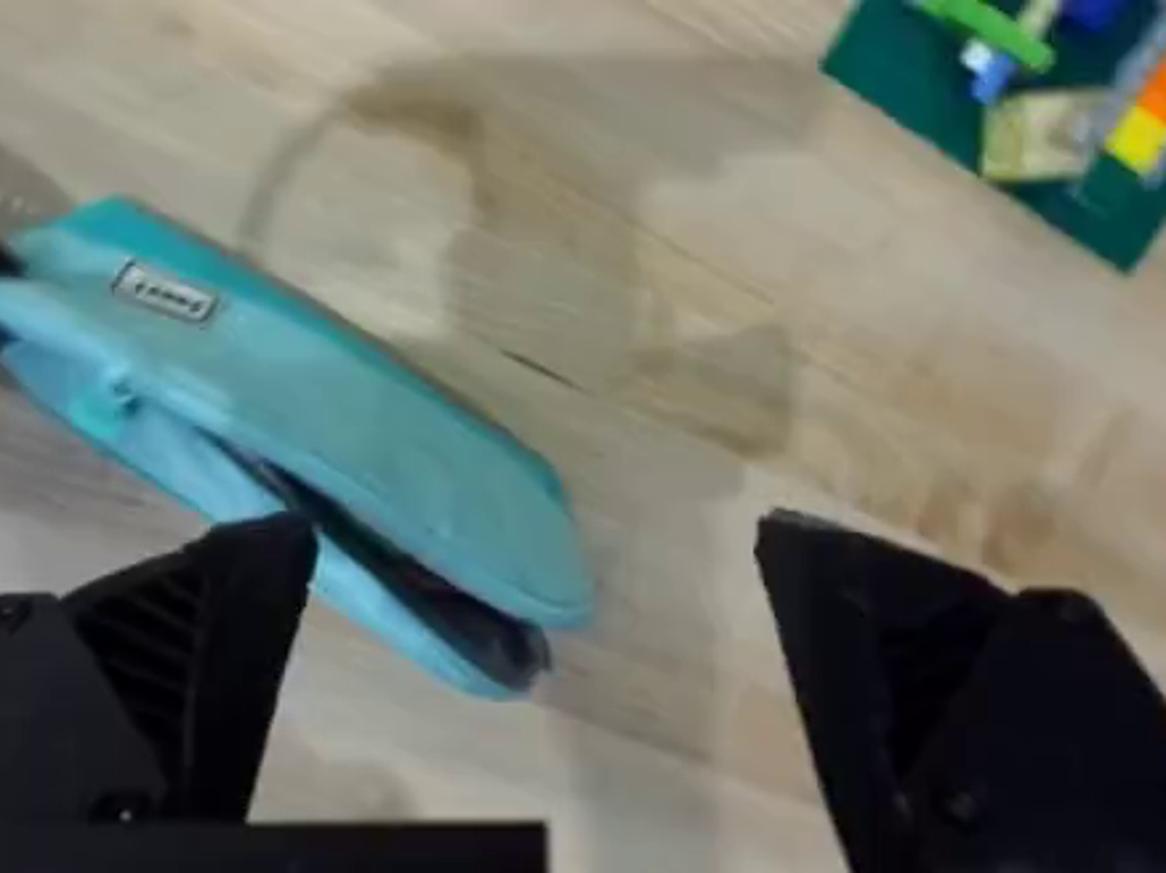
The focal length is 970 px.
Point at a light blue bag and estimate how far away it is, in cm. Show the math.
Pixel: (195, 368)
Endpoints: (14, 245), (577, 625)
Size in the image = sqrt((577 - 14)^2 + (625 - 245)^2) = 679 px
Actual size ≈ 21.9 cm
Depth = focal length * actual size / size in the image = 970 * 21.9 / 679 = 31.3 cm
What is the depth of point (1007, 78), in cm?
35.2
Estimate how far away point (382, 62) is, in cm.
34.8
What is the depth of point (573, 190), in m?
0.367
